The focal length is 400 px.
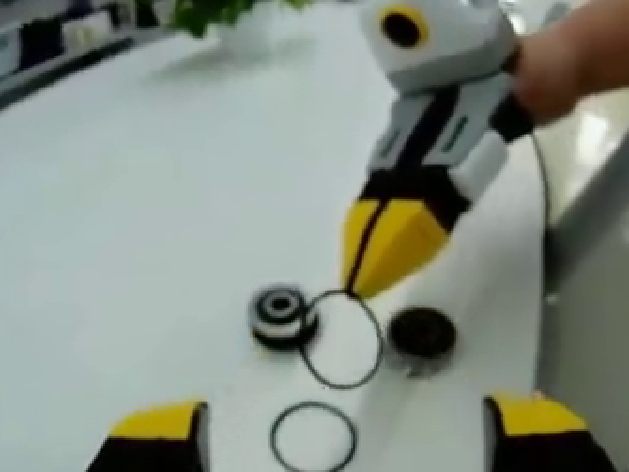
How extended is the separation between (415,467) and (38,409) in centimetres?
23.1

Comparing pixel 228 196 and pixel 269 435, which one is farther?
pixel 228 196

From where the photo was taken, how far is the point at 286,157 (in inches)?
16.79

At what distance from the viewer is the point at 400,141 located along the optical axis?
20.7 centimetres

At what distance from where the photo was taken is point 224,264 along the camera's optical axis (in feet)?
0.981

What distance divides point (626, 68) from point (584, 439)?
252 millimetres

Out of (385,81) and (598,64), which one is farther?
(385,81)

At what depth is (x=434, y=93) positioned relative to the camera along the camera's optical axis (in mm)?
208

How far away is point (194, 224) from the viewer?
341 millimetres

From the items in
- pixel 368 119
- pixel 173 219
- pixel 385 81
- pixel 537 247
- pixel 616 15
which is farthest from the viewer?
pixel 385 81

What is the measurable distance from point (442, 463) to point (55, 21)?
248.6 cm

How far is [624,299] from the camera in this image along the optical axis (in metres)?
0.218

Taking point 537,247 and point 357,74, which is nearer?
point 537,247

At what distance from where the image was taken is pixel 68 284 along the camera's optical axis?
28.7 centimetres

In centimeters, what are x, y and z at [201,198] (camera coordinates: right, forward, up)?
(-10.9, 37.4, 3.5)

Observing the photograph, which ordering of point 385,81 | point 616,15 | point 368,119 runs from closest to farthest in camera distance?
point 616,15
point 368,119
point 385,81

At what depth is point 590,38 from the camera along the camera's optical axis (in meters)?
0.193

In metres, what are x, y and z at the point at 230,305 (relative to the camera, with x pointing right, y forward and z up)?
(-0.058, 0.266, -0.047)

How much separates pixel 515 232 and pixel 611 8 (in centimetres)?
19.6

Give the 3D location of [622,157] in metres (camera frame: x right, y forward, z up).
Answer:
(0.228, 0.228, 0.056)

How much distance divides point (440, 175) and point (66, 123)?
0.701 meters

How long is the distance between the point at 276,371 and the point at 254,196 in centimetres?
19.0

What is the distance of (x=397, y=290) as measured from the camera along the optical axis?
266 mm
